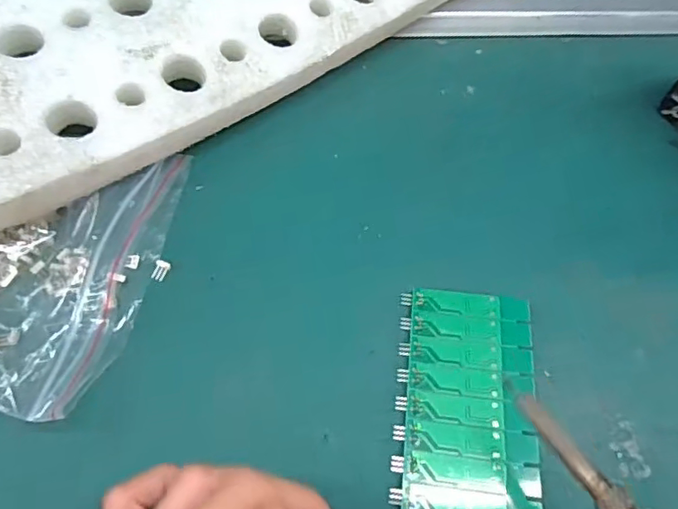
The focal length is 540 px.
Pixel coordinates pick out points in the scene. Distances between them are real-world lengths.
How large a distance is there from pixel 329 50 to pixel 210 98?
8.6 cm

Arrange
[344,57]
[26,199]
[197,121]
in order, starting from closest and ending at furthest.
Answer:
[26,199] < [197,121] < [344,57]

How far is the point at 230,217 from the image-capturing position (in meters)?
0.337

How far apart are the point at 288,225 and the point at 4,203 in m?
0.158

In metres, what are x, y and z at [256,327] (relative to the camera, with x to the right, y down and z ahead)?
(-0.050, 0.043, 0.335)

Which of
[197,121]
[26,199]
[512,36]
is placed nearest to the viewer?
[26,199]

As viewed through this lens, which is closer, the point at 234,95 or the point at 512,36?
the point at 234,95

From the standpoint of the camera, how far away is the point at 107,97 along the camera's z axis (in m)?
0.299

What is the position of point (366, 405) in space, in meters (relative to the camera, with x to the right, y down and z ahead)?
(0.017, 0.090, 0.343)

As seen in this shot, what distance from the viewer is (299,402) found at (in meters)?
0.336

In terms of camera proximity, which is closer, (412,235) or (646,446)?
(646,446)

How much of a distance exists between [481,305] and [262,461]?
15.1cm

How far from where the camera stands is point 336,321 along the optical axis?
13.81 inches

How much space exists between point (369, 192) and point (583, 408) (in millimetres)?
174

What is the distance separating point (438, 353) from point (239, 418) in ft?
0.394

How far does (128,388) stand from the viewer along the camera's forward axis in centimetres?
29.1

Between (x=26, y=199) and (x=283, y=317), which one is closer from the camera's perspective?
(x=26, y=199)

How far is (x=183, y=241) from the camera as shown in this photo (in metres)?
0.320

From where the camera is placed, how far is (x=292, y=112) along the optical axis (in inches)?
14.50

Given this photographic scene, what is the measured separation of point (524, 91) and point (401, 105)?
0.090m

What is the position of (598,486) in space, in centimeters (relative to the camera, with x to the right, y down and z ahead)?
(9.3, 8.2, 20.9)

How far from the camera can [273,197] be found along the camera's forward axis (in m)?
0.351

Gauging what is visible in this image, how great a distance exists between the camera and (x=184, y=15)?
32.5cm
